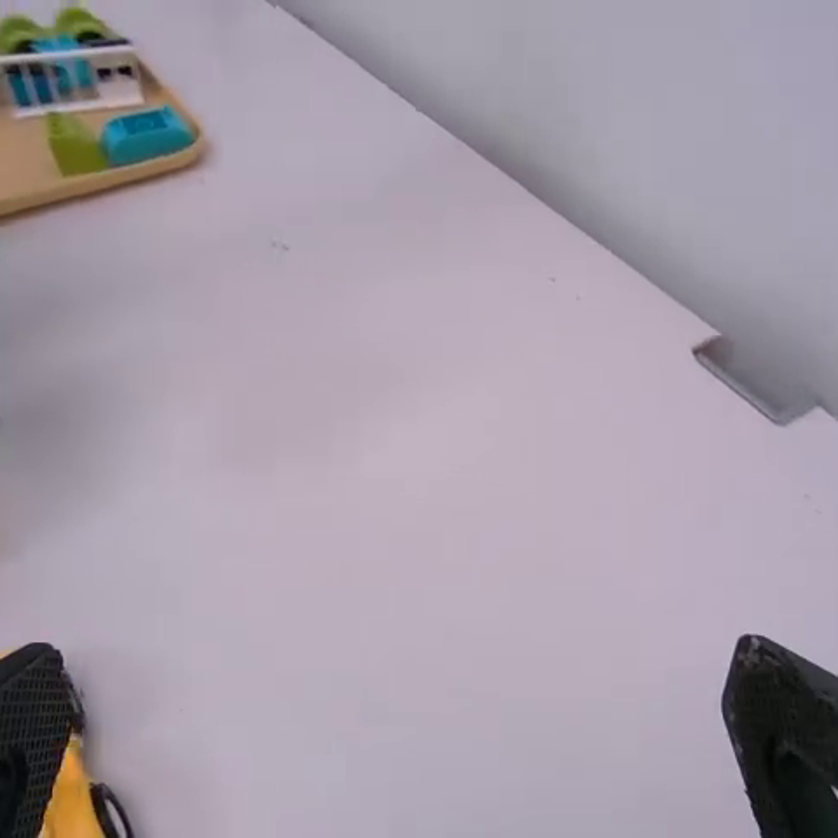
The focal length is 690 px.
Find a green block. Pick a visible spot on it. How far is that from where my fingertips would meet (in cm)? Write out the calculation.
Where the fingertips would meet: at (394, 678), depth ≈ 9.5 cm
Green block: at (75, 147), depth ≈ 46.5 cm
Ahead = object depth - fingertip depth = 46.5 - 9.5 = 37.0 cm
Right of the fingertips ≈ -21.6 cm
Down from the fingertips ≈ -22.6 cm
Distance = √(ahead² + right² + down²) = √(37.0² + (-21.6)² + (-22.6)²) = 48.4 cm
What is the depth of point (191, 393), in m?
0.355
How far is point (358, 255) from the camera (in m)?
0.435
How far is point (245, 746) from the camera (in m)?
0.247
